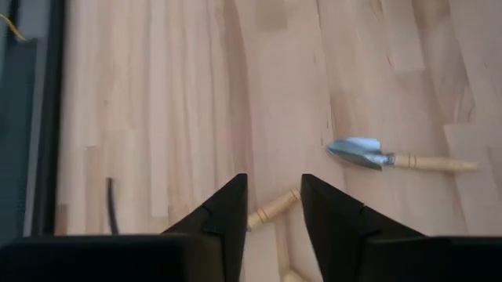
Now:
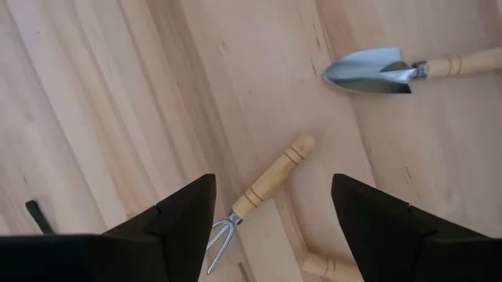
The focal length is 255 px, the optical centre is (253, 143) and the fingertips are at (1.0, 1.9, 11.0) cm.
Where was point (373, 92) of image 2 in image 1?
[357, 164]
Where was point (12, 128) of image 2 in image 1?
[118, 130]
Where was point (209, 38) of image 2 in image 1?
[260, 108]
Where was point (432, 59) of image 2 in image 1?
[398, 153]
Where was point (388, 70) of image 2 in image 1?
[369, 154]
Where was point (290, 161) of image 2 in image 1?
[293, 196]
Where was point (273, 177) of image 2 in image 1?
[280, 205]
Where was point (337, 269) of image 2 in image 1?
out of view
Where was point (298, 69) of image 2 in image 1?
[311, 138]
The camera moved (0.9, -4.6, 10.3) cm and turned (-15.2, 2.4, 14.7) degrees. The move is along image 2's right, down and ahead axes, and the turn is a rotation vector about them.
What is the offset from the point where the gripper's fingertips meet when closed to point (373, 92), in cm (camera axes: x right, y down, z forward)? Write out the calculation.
Match in image 1: (357, 164)
Lens distortion: small
Without the rotation = (357, 164) rotated by (15.2, -2.4, -14.7) degrees = (341, 70)
Parallax in x = 341 - 373 = -32 px
Pixels from centre = 341 - 253 = 88 px
Depth = (focal length × move right - pixels from centre × move ahead) / parallax = (255 × 0.9 - 88 × 10.3) / (-32) = (229.5 - 906.4) / (-32) = -676.9 / (-32) = 21.2 cm
Right of the camera ≈ 10.1 cm
Down from the camera ≈ -4.2 cm
From the fingertips = (right, down, depth) - fingertips = (10.1, -4.2, 21.2) - (1.0, 1.9, 11.0) = (9.1, -6.1, 10.2) cm
Is that point where the fingertips would close? no
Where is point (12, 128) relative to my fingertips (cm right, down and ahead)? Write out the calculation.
Match in image 1: (118, 130)
Lens distortion: small
Without the rotation = (118, 130) rotated by (15.2, -2.4, -14.7) degrees = (92, 98)
Parallax in x = 92 - 12 = 80 px
Pixels from centre = 92 - 253 = -161 px
Depth = (focal length × move right - pixels from centre × move ahead) / parallax = (255 × 0.9 - (-161) × 10.3) / 80 = (229.5 - (-1658.3)) / 80 = 1887.8 / 80 = 23.6 cm
Right of the camera ≈ -22.6 cm
Down from the camera ≈ -1.4 cm
From the fingertips = (right, down, depth) - fingertips = (-22.6, -1.4, 23.6) - (1.0, 1.9, 11.0) = (-23.6, -3.3, 12.6) cm
Is that point where the fingertips would close? no
